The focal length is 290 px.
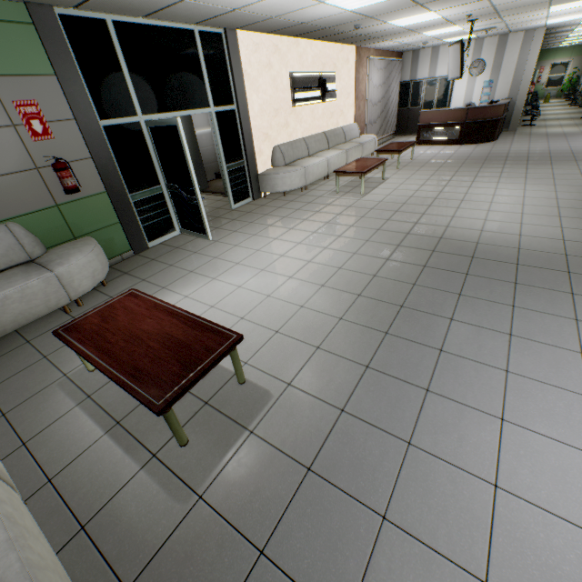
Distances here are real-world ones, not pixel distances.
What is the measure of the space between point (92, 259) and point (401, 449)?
14.0 feet

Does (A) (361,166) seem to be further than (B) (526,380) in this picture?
Yes

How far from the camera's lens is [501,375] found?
237 cm

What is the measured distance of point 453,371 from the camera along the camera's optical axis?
2.45 meters

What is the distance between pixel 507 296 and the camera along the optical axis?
10.5 ft

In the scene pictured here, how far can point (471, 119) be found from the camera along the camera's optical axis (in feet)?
33.7

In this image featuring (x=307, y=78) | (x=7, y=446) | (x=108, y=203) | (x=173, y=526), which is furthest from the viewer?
(x=307, y=78)

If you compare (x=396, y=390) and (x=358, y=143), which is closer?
(x=396, y=390)

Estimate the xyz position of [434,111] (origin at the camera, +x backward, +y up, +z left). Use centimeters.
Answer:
(-1073, 662, -528)

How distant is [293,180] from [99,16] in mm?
4304

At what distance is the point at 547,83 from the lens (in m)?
23.1

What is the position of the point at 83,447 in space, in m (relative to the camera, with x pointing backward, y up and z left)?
(-2.20, -1.19, 1.57)

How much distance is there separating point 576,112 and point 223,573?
2332cm

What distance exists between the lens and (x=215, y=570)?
1.54 metres

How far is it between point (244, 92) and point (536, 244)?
616 cm

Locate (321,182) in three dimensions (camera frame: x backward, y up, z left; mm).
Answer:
(-8258, 3084, -864)

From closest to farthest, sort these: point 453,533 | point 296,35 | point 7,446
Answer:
point 453,533
point 7,446
point 296,35

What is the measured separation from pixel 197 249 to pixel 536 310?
477cm

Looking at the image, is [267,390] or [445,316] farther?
[445,316]

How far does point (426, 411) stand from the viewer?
7.13 feet

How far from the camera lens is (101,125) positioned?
4.35m

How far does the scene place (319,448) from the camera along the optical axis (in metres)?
2.02

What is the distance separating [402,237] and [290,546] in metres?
4.25
